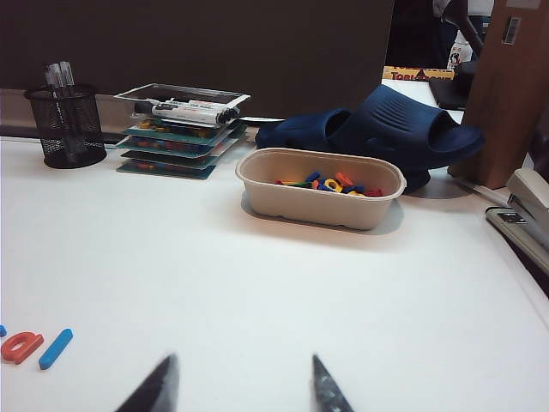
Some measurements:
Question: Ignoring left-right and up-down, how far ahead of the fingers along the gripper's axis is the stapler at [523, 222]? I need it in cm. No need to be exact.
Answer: 30 cm

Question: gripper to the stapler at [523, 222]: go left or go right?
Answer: right

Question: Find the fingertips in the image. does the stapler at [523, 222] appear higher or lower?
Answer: higher

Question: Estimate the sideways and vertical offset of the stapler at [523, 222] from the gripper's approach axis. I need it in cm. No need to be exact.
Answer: right by 27 cm, down by 16 cm

